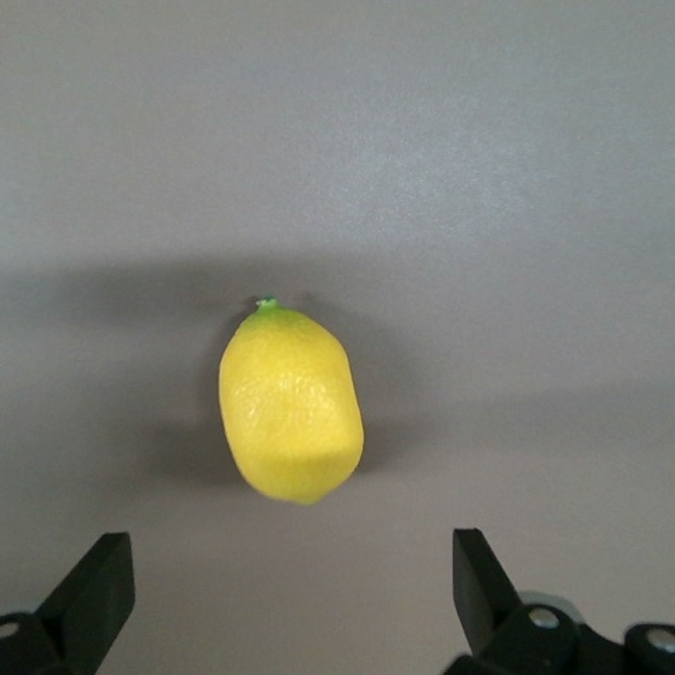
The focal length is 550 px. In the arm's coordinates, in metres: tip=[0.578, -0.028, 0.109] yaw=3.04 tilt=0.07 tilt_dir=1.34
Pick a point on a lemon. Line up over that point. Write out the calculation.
Lemon: pixel (291, 405)
Going straight down, the gripper lands at: (302, 459)
Error right in the picture ≈ -0.004 m
Error up in the picture ≈ 0.023 m
Picture right, in the arm's axes = (cos(yaw), sin(yaw)) = (cos(3.04), sin(3.04)) = (-0.995, 0.101)
Picture up, in the arm's axes = (-sin(yaw), cos(yaw)) = (-0.101, -0.995)
Move = error right × picture right + error up × picture up = -0.004 × (-0.995, 0.101) + 0.023 × (-0.101, -0.995) = (0.002, -0.023) m
New position = tip + move = (0.578, -0.028) + (0.002, -0.023) = (0.580, -0.051) m
Length of the move = √(0.002² + (-0.023)²) = 0.023 m
Lined up already (within 0.02 m)? 0.023 ≥ 0.02, so no
